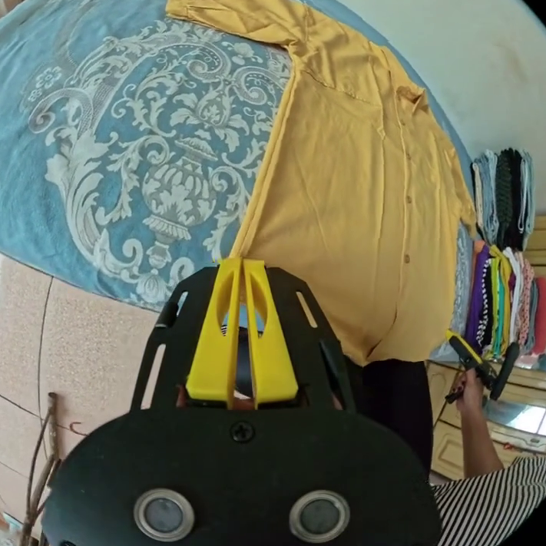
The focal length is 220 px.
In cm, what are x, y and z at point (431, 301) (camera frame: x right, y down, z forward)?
(37.5, 6.6, 43.4)

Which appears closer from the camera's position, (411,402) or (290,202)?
(290,202)

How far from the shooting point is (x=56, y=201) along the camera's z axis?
5.13 inches

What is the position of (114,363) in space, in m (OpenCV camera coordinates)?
(-0.572, 0.344, 0.614)

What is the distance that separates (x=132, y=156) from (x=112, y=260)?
0.11m

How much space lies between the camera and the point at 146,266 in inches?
7.10

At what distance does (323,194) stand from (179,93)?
22.8 cm

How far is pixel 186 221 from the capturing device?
0.20 metres

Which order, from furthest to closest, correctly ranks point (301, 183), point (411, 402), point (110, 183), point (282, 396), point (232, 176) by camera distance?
point (411, 402), point (301, 183), point (232, 176), point (110, 183), point (282, 396)

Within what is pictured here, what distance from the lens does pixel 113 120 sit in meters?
0.15

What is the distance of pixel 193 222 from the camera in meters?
0.20

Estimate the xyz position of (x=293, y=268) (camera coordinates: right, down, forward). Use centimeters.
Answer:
(2.5, -0.6, 25.5)

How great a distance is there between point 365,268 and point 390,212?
13.5 cm

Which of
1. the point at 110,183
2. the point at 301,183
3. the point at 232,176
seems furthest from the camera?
the point at 301,183

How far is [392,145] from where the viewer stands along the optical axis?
378mm

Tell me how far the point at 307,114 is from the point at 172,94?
0.19 meters

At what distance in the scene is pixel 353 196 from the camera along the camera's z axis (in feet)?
1.02

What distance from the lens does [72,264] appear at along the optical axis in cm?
15.2

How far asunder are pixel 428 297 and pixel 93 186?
0.61 meters

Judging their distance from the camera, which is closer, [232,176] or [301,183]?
[232,176]

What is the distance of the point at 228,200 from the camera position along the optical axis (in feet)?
0.71

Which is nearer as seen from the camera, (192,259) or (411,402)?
(192,259)

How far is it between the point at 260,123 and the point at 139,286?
24.4 centimetres
